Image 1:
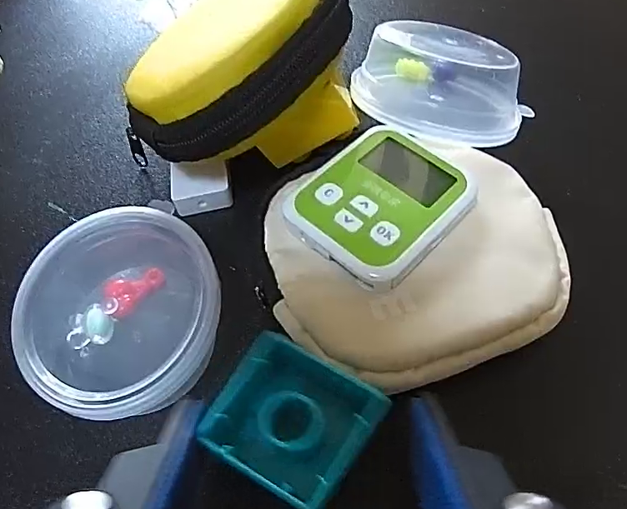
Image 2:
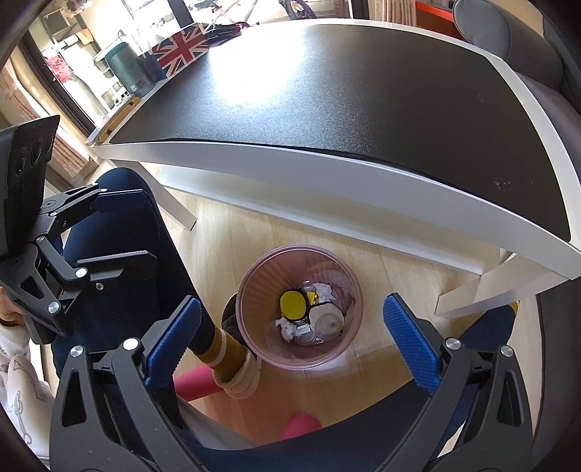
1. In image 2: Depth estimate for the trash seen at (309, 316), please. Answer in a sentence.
It's 49.1 cm away.
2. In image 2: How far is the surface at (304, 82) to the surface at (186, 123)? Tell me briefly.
13.9 cm
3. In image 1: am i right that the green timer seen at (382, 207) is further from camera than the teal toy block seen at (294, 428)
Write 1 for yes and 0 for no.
1
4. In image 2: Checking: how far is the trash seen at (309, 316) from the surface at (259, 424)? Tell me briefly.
approx 33.5 cm
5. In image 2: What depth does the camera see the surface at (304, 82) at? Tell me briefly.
About 19.8 cm from the camera.
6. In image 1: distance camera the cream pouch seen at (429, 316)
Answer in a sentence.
It's roughly 12.3 cm from the lens.
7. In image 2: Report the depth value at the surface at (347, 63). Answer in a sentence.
It's 20.8 cm away.
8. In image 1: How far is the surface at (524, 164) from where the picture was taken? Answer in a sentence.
Its depth is about 16.9 cm.
